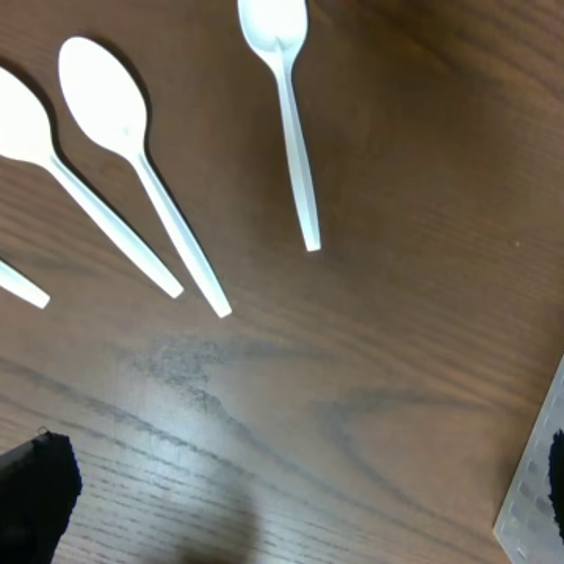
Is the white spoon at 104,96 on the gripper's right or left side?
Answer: Left, I think.
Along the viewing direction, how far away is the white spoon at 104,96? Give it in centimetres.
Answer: It's about 27.6 centimetres away.
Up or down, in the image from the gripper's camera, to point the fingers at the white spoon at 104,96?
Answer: Up from the camera's view.
